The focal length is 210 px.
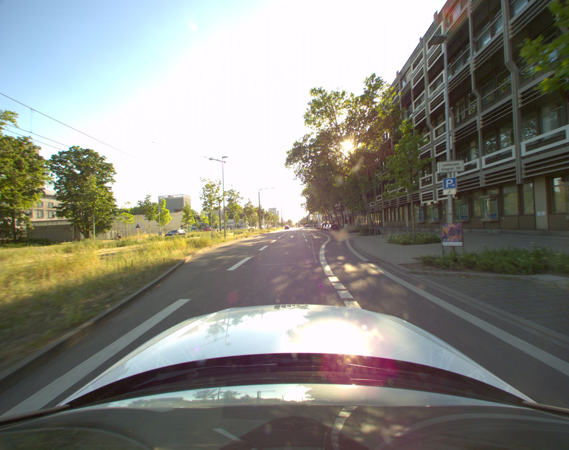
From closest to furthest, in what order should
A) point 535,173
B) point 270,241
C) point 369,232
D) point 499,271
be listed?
point 499,271 < point 535,173 < point 270,241 < point 369,232

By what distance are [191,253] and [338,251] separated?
8.48 metres

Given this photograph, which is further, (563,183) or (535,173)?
(535,173)

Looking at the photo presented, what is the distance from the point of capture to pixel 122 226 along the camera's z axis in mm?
48775

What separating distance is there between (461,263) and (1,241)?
164 ft

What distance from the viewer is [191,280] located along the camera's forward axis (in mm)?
6308

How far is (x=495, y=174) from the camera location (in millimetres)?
13864

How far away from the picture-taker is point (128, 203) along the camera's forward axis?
135 ft

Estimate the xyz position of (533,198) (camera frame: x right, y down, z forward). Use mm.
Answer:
(14636, -1508, 12721)

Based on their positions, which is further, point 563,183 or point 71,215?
point 71,215

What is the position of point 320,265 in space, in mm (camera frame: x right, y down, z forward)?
(1216, 1555, 8029)

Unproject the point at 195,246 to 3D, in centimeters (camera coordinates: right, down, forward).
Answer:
(-655, 157, 1506)

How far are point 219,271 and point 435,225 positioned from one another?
2272 cm

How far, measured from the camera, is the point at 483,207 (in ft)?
52.7

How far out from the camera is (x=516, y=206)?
45.7 feet

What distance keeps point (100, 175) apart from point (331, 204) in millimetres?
44493

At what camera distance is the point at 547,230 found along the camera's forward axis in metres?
12.1

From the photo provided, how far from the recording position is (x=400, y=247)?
38.2 feet

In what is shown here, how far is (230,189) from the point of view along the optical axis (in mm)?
25714

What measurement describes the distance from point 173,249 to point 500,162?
2033cm

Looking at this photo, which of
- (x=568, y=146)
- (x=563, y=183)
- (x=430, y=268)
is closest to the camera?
(x=430, y=268)

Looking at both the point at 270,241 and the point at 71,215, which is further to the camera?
the point at 71,215

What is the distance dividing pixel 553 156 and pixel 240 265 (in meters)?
17.5
